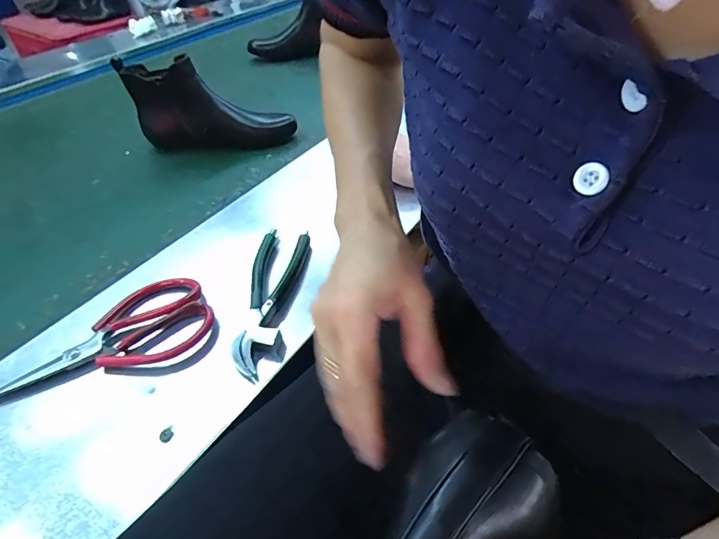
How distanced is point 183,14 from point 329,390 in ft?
4.57

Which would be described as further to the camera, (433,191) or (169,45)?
(169,45)

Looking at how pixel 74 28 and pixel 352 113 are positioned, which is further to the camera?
pixel 74 28

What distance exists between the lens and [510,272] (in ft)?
0.72

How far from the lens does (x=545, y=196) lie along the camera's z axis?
175mm

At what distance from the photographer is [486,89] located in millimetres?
178

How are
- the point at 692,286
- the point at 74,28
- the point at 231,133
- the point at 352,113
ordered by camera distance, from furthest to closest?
the point at 74,28, the point at 231,133, the point at 352,113, the point at 692,286

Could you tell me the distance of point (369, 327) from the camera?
245 mm

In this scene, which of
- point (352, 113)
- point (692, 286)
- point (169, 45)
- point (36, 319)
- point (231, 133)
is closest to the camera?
point (692, 286)

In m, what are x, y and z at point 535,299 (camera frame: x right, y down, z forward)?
(0.093, 0.016, 0.226)

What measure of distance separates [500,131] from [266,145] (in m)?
0.64

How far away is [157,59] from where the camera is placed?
3.803 feet

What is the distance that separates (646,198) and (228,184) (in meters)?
0.60

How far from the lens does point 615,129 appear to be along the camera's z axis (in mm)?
161

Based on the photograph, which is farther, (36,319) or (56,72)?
(56,72)

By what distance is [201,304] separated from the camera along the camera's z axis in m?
0.43

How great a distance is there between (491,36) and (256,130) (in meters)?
0.63

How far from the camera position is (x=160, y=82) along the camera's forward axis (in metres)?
0.67

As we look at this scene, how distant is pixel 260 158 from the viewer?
2.362 feet

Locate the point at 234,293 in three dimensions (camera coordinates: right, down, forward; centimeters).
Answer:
(-17.9, 3.4, 61.0)

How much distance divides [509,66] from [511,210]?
59 millimetres

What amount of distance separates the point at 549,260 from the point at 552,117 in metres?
0.06

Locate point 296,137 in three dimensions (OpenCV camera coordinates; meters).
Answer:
(-0.111, -0.233, 0.754)
